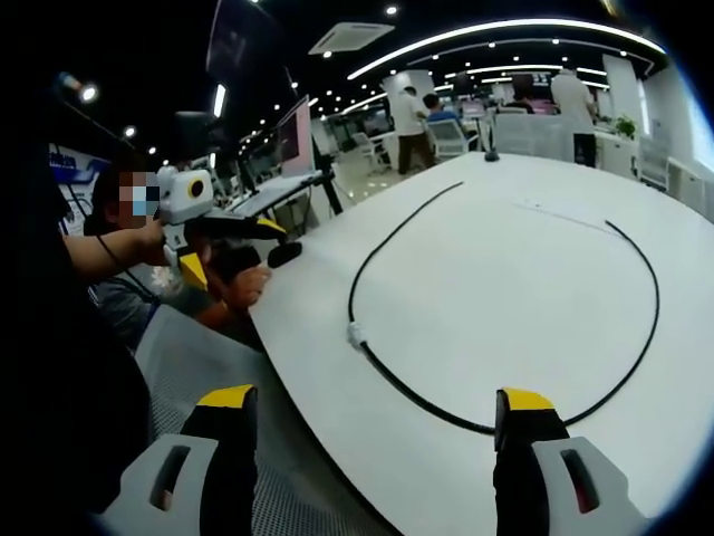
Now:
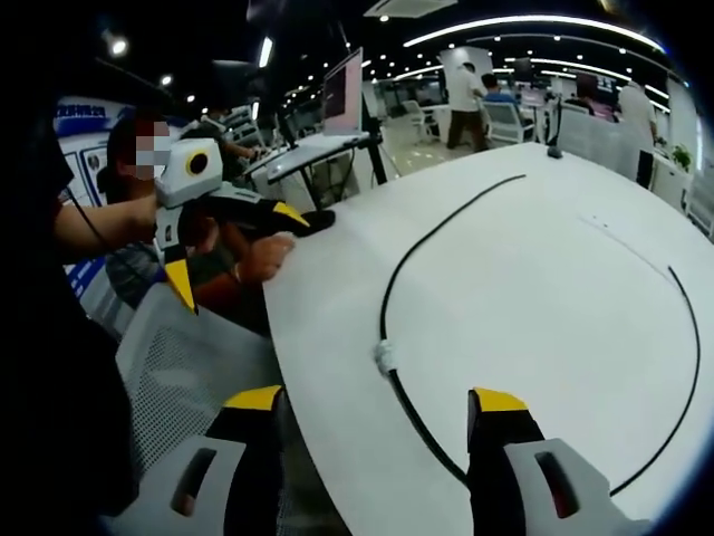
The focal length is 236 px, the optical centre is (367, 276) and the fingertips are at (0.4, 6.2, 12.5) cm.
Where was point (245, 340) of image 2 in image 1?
[244, 352]
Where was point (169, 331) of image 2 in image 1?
[174, 351]
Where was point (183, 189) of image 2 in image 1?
[185, 209]
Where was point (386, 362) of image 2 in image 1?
[356, 337]
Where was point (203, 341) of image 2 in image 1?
[208, 356]
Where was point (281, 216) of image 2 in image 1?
[264, 227]
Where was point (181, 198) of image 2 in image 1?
[183, 216]
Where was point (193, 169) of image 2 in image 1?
[193, 192]
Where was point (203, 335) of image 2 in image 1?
[207, 350]
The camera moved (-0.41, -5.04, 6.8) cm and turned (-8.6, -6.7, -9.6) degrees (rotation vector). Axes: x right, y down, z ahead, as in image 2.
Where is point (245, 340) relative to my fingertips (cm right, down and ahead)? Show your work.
Match in image 1: (244, 352)
Lens distortion: large, but it has little effect on this depth
With the camera's turn undone = (244, 352) rotated by (8.6, 6.7, 9.6) degrees = (273, 294)
Parallax in y = 294 − 340 = -46 px
Pixels from centre = 294 − 276 = 18 px
Depth = (focal length × move down − pixels from centre × move ahead) ÷ parallax = (236 × (-5.04) − 18 × 6.8) ÷ (-46) = (-1189.44 − 122.4) ÷ (-46) = -1311.84 ÷ (-46) = 28.5 cm
Right of the camera ≈ -16.7 cm
Down from the camera ≈ 8.7 cm
From the fingertips = (right, down, depth) − fingertips = (-16.7, 8.7, 28.5) − (0.4, 6.2, 12.5) = (-17.1, 2.5, 16.0) cm
Between the fingers? no
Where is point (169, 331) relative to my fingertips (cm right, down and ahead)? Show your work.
Match in image 1: (174, 351)
Lens distortion: too large to triangulate
Estimated depth ≈ 19.0 cm
Right of the camera ≈ -22.3 cm
Down from the camera ≈ 6.1 cm
From the fingertips = (right, down, depth) − fingertips = (-22.3, 6.1, 19.0) − (0.4, 6.2, 12.5) = (-22.7, -0.1, 6.5) cm
Between the fingers? no
